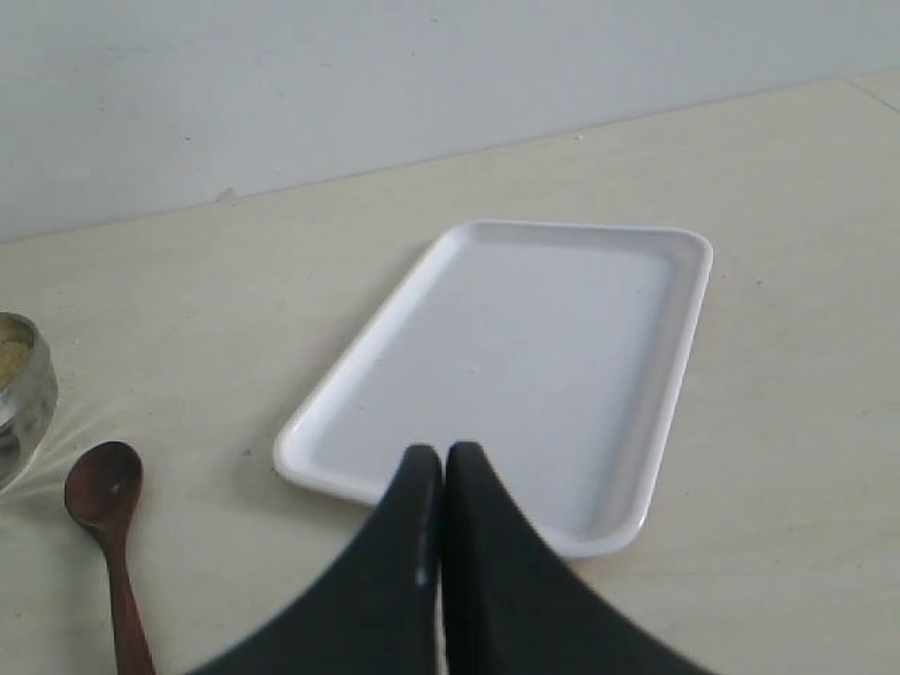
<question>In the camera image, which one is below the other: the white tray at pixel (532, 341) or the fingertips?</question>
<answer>The fingertips</answer>
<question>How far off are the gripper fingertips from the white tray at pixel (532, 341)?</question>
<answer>30.7 cm</answer>
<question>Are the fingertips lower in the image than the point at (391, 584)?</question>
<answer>No</answer>
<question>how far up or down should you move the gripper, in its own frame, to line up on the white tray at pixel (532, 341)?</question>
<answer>9.4 cm down</answer>
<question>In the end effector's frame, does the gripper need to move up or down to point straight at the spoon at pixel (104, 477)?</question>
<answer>Down</answer>
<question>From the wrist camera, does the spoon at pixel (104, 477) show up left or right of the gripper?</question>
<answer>Left</answer>
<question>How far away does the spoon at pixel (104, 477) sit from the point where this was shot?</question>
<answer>38.2 cm</answer>
